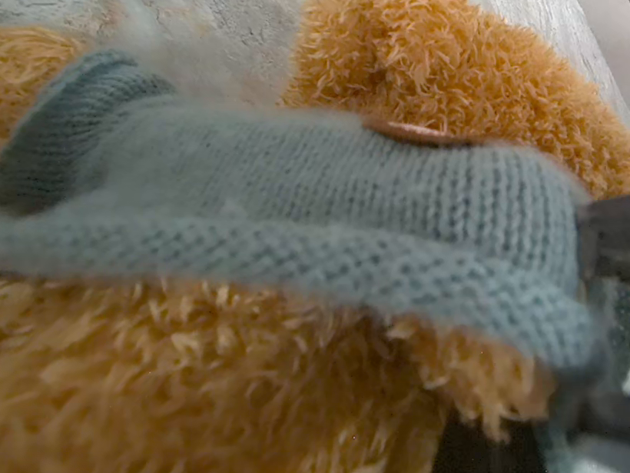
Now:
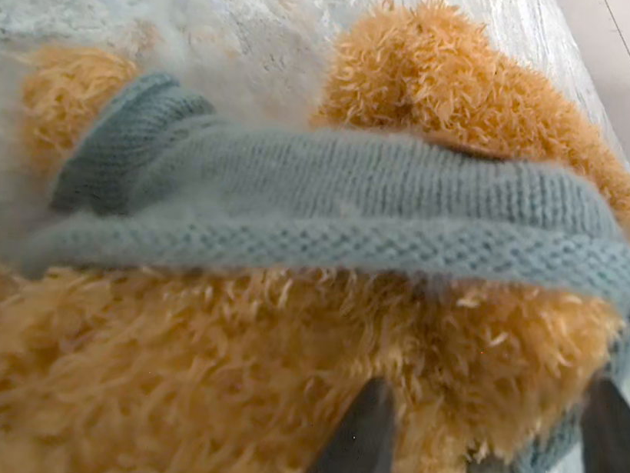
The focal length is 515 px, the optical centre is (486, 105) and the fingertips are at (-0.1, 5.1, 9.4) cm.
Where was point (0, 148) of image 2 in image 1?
out of view
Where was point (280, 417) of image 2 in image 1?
[215, 427]
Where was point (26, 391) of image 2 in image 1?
out of view
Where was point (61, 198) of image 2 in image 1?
[4, 192]
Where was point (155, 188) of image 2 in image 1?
[94, 178]
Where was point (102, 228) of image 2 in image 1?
out of view
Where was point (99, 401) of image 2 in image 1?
[1, 421]
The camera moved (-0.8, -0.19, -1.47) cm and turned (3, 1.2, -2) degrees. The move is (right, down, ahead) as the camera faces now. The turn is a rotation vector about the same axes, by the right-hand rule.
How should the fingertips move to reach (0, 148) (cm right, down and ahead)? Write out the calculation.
Same point in image 1: out of view, so can't triangulate
Depth: about 15.1 cm
Right of the camera: about -14.3 cm
Down from the camera: about 1.1 cm
From the fingertips = (right, down, depth) - fingertips = (-14.3, 1.1, 15.1) - (-0.1, 5.1, 9.4) = (-14.2, -4.0, 5.7) cm
Between the fingers? no
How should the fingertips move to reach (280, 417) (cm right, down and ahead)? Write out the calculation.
Same point in image 1: (215, 427)
Lens distortion: small
With the camera's turn undone = (215, 427) rotated by (-3, -1.2, 2) degrees = (179, 459)
Parallax in x = 179 - 280 = -101 px
Pixels from centre = 179 - 486 = -307 px
Depth = (focal length * move right - pixels from centre * move ahead) / parallax = (515 * (-0.8) - (-307) * (-1.47)) / (-101) = (-412 - 451.29) / (-101) = -863.29 / (-101) = 8.5 cm
Right of the camera: about -3.4 cm
Down from the camera: about 4.8 cm
From the fingertips = (right, down, depth) - fingertips = (-3.4, 4.8, 8.5) - (-0.1, 5.1, 9.4) = (-3.3, -0.3, -0.9) cm
Between the fingers? maybe
